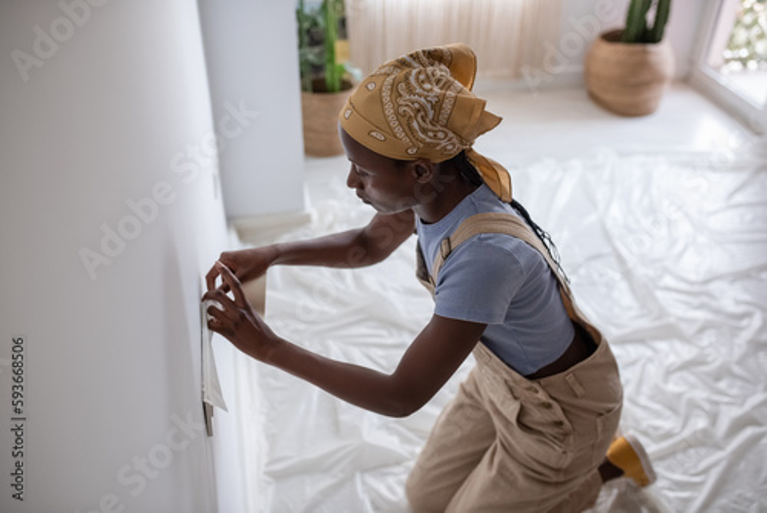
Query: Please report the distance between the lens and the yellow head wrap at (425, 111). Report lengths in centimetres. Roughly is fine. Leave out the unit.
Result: 182
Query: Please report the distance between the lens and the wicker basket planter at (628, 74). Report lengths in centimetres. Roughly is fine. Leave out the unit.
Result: 438
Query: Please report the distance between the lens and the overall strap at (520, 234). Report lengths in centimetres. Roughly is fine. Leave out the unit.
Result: 192
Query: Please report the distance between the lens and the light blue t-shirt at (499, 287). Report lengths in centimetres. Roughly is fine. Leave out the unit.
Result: 186
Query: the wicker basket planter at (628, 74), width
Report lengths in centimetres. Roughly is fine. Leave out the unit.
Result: 31
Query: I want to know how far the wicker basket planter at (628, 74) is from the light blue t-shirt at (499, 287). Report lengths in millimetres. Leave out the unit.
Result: 2779
